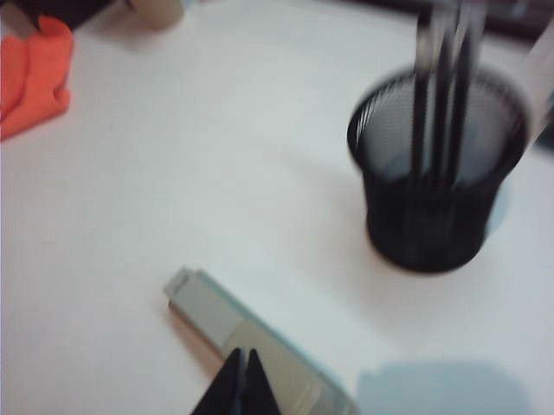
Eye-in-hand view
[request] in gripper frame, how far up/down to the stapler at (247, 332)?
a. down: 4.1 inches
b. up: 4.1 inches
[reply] a
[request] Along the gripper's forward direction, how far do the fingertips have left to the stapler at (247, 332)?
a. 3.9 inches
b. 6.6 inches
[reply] a
